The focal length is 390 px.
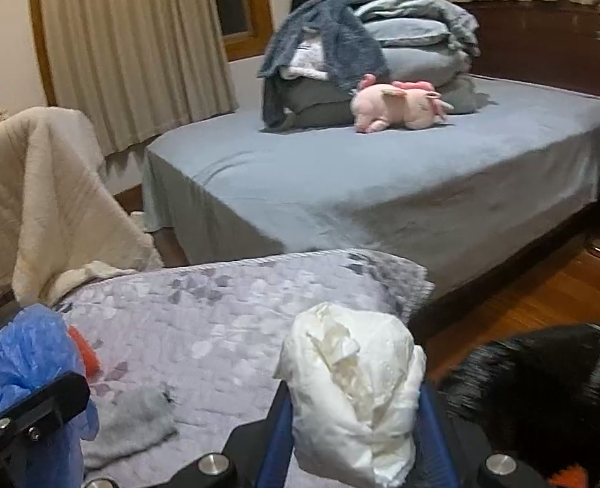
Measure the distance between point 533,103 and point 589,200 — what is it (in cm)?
49.7

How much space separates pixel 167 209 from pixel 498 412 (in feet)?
6.342

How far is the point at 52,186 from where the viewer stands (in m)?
0.533

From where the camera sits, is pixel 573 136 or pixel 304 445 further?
pixel 573 136

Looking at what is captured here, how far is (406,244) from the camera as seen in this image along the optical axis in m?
0.787

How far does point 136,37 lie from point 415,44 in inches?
70.95

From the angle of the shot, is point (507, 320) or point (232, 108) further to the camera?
point (232, 108)

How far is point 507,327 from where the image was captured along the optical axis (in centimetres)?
94.3

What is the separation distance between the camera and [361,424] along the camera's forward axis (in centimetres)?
9.2

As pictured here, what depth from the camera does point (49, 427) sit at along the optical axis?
0.116 metres

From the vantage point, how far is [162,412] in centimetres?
28.3

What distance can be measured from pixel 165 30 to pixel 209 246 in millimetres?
1784

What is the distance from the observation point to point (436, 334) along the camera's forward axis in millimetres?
978

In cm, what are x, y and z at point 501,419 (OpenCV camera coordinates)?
(13.9, 12.1, 22.5)

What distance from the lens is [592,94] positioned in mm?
1577

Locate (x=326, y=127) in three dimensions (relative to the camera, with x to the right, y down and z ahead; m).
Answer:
(0.090, -0.442, 1.434)

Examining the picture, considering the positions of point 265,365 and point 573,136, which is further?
point 573,136

